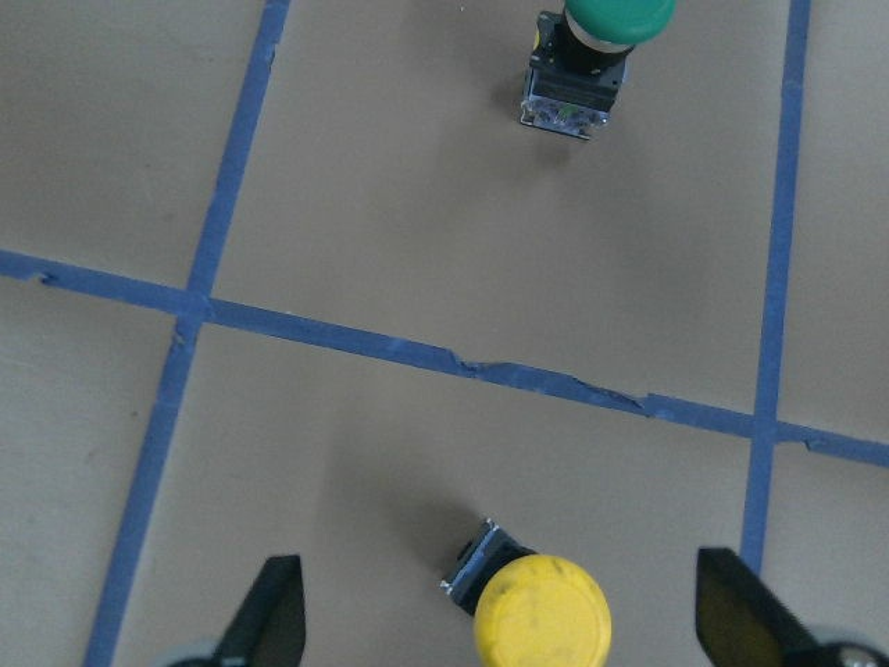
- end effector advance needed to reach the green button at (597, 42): 7 centimeters
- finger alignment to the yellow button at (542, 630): Right 1 centimeter, down 3 centimeters
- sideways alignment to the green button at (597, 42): Right 4 centimeters
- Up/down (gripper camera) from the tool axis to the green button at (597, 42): Up
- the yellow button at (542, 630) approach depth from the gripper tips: 2 centimeters
